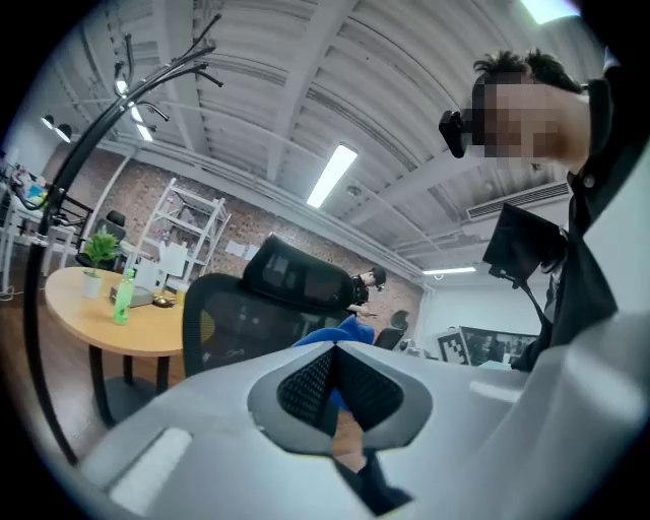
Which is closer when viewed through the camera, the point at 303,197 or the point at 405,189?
the point at 405,189

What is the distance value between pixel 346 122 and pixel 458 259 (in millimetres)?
3721

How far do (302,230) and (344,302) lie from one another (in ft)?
8.783

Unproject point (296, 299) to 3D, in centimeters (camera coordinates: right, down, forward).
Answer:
(-8.6, 9.2, 39.0)

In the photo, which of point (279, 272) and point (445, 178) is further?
point (445, 178)

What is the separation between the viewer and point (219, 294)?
10.43 inches

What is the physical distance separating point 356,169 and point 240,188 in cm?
212.6

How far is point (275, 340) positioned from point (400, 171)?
90.23 inches

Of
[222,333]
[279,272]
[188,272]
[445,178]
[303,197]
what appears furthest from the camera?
[303,197]

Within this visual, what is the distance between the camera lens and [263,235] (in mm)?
2643

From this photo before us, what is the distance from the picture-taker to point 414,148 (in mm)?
1390

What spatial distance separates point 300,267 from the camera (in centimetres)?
40.4

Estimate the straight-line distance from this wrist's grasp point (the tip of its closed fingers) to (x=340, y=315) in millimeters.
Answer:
410

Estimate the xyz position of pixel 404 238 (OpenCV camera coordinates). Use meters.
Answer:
(1.642, -0.560, 3.127)

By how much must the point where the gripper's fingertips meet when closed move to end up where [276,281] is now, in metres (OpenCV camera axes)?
(-0.130, -0.011, 0.237)

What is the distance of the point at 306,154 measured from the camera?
194.3 centimetres

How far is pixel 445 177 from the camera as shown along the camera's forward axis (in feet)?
4.364

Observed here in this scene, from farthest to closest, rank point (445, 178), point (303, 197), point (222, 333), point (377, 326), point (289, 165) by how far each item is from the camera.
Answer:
point (377, 326), point (303, 197), point (289, 165), point (445, 178), point (222, 333)

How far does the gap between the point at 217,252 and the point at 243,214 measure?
2.647 feet

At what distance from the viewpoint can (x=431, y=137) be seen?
118.2 cm

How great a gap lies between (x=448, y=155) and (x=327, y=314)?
6.575 ft

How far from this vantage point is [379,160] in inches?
68.29

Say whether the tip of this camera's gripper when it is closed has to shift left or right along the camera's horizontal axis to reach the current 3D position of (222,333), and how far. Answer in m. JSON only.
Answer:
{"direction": "left", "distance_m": 0.219}

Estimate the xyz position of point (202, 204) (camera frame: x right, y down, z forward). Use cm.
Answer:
(-197.3, -92.5, 191.1)

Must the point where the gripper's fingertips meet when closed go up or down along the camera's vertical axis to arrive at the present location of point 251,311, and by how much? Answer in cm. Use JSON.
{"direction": "down", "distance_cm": 5.1}

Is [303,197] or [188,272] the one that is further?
[303,197]

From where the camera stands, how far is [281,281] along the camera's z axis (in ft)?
1.171
